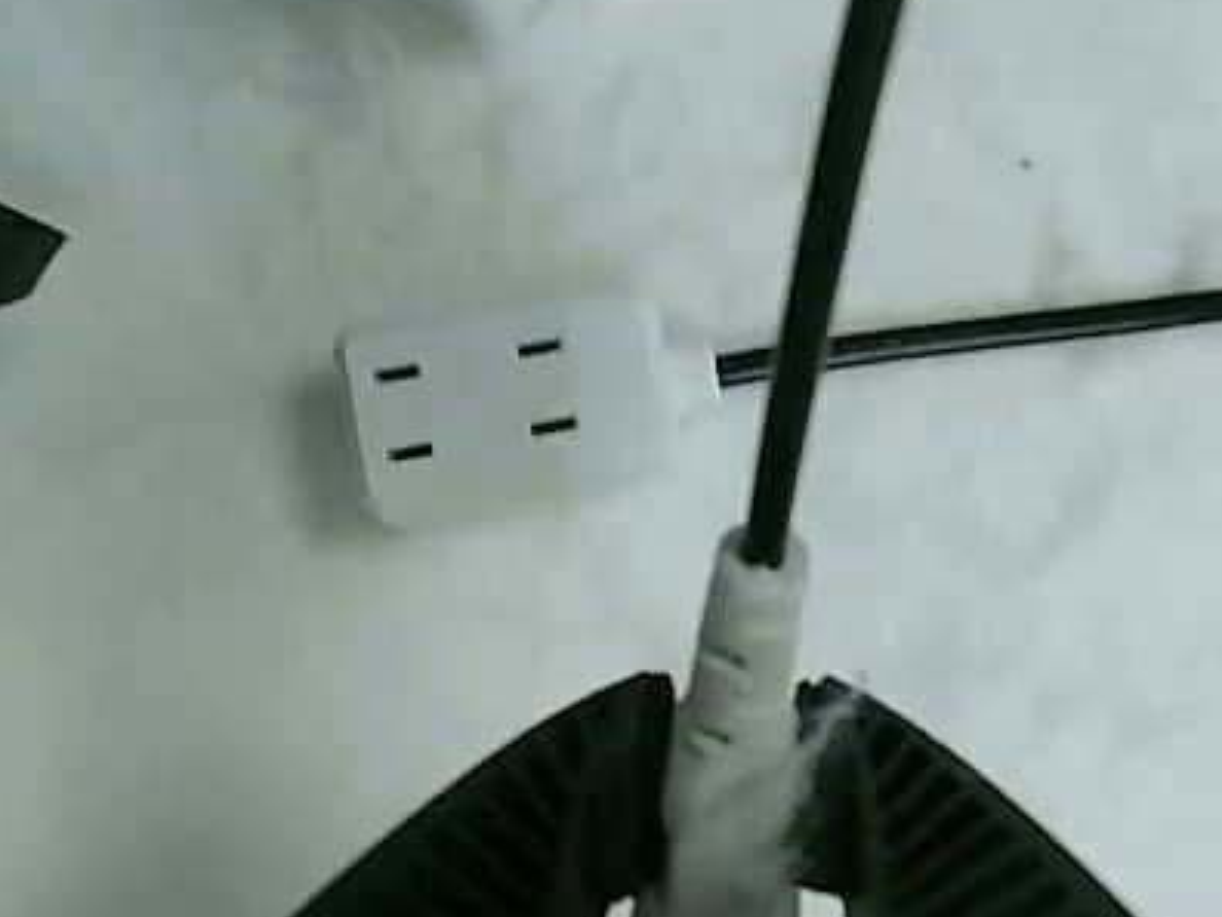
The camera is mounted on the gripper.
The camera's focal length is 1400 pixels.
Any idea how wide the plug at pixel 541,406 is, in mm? 32
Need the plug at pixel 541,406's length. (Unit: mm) 59
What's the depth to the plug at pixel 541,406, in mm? 227
